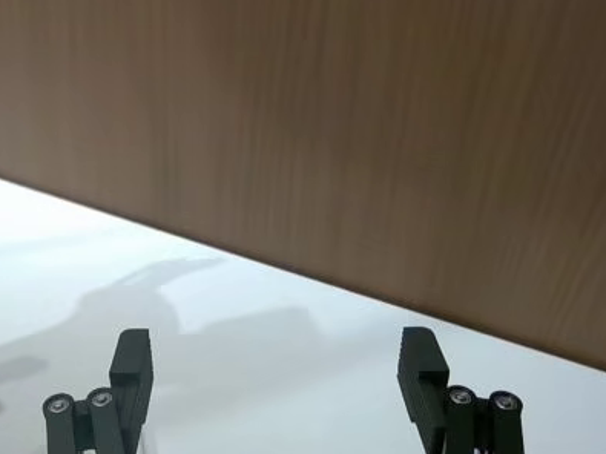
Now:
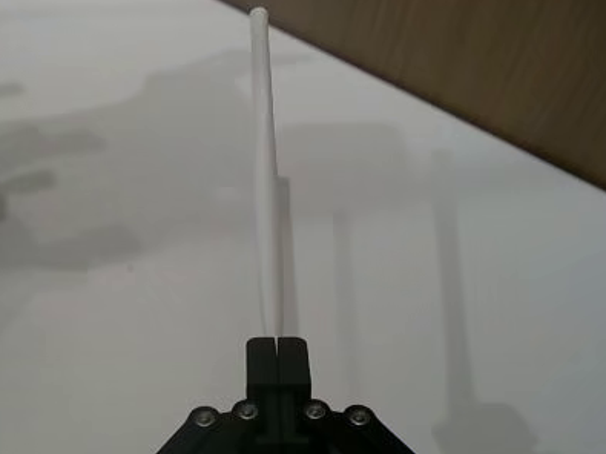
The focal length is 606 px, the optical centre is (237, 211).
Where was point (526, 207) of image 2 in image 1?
hidden
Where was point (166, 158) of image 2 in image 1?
[102, 369]
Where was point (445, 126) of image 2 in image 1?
[344, 300]
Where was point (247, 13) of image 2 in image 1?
[162, 228]
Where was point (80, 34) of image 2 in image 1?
[14, 268]
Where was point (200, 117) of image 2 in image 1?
[129, 327]
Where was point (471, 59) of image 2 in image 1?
[351, 242]
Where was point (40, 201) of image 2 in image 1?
out of view
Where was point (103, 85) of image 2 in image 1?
[39, 311]
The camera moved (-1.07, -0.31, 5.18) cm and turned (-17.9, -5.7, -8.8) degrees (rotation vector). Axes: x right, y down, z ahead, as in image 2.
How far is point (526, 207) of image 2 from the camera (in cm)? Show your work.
Same point in image 1: hidden, so can't triangulate
Estimated depth: about 34.2 cm
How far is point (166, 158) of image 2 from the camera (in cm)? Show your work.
Same point in image 1: (102, 369)
Lens distortion: small
With the camera's turn undone = (102, 369) rotated by (17.9, 5.7, 8.8) degrees = (160, 159)
Disparity in x = 160 - 166 = -6 px, too small to triangulate
Estimated depth: about 33.9 cm
